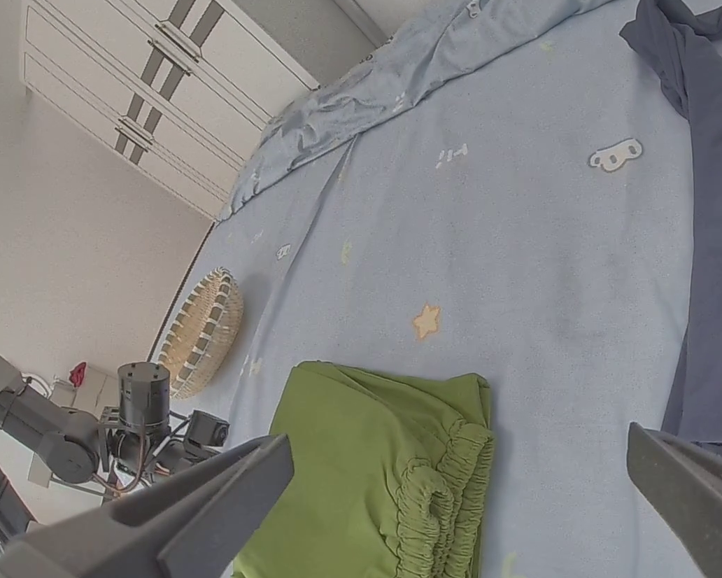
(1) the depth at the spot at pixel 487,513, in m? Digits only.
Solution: 0.219
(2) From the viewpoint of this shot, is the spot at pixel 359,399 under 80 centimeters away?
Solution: Yep
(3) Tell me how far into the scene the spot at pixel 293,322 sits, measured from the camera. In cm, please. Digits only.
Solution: 54.9
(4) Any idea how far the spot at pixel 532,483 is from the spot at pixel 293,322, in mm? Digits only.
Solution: 410
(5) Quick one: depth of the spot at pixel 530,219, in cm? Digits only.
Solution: 30.6
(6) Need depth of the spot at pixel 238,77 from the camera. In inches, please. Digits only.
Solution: 55.0
